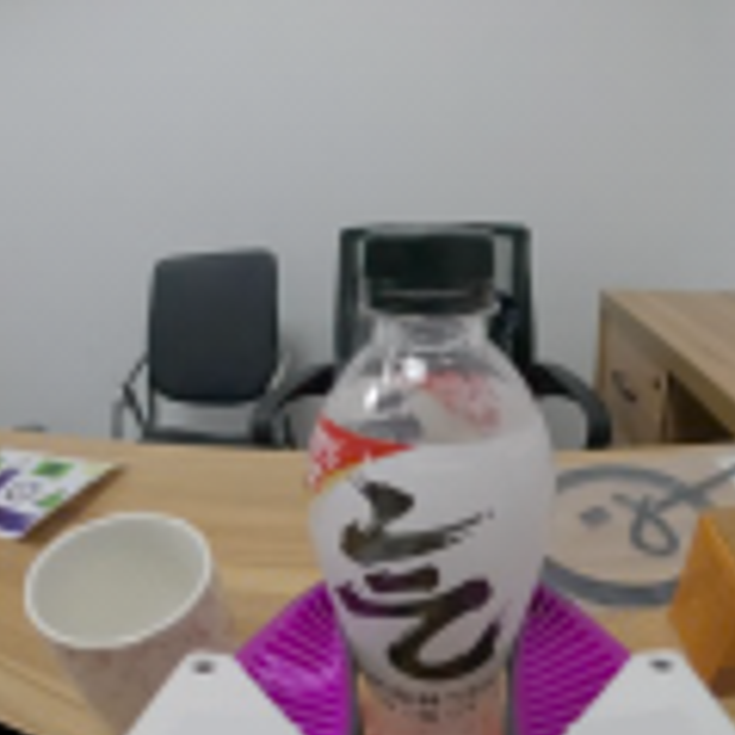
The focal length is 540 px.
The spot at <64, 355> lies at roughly 1.743 metres from the camera.
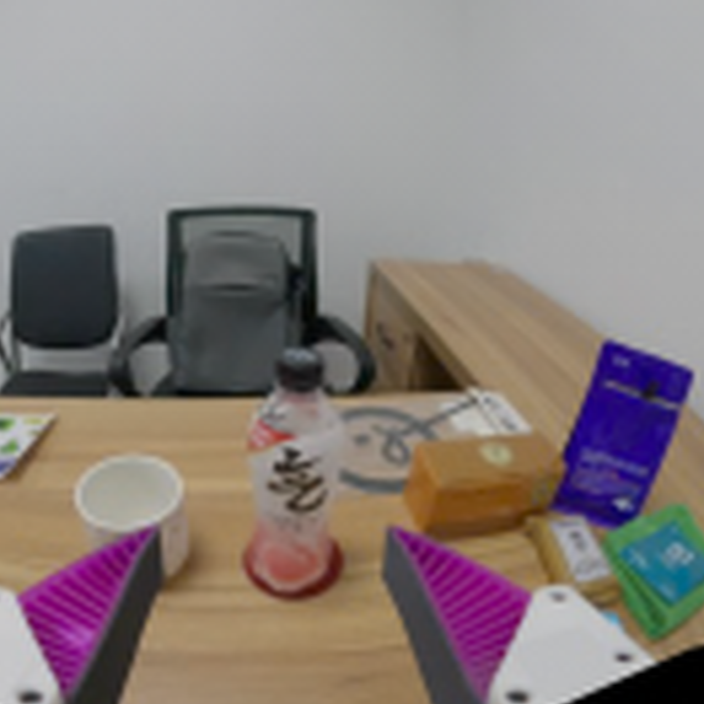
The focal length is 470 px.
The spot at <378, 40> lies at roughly 1.418 metres from the camera.
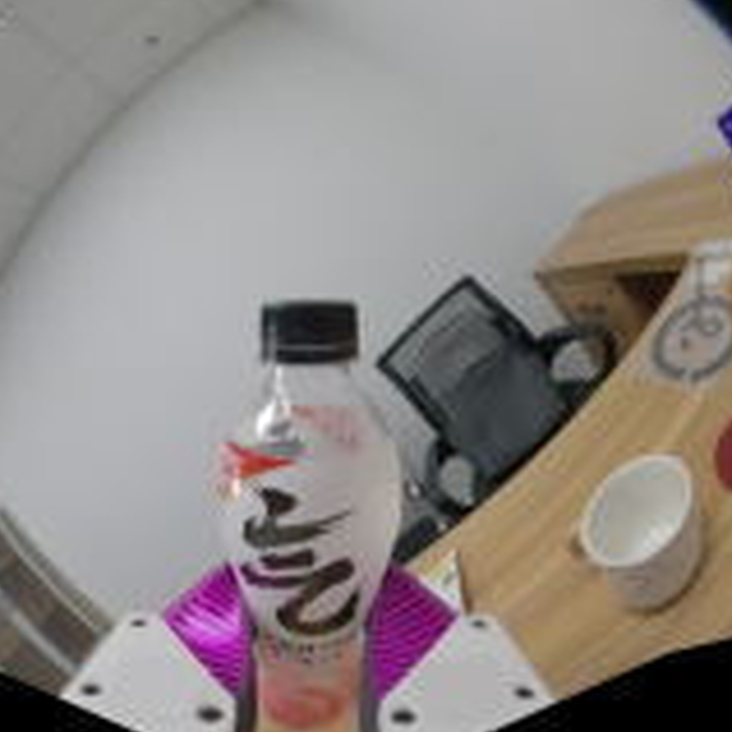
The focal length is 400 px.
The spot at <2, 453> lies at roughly 1.511 metres from the camera.
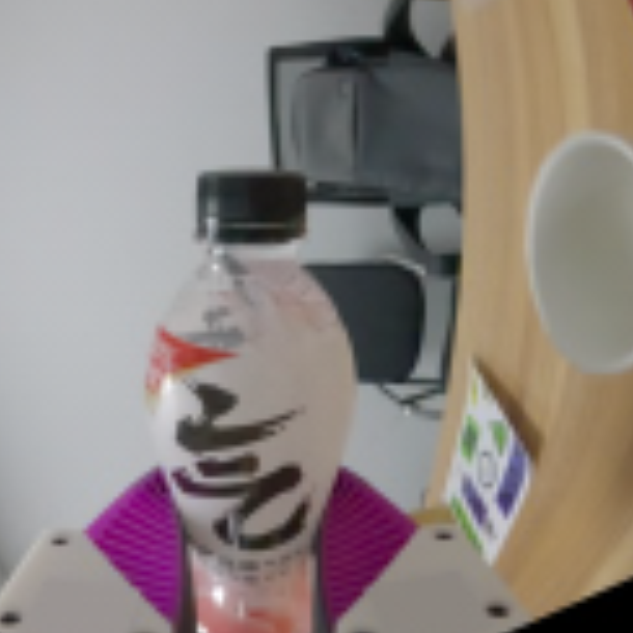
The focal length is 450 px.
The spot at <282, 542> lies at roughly 0.113 metres from the camera.
